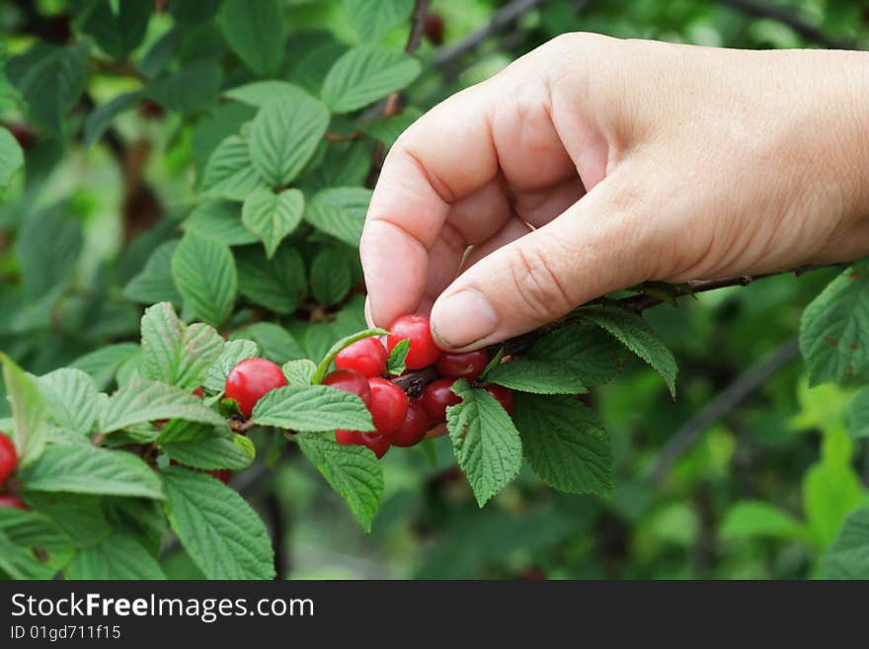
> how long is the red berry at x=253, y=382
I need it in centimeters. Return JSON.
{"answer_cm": 1.4}
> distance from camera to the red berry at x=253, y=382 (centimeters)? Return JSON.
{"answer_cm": 33.1}
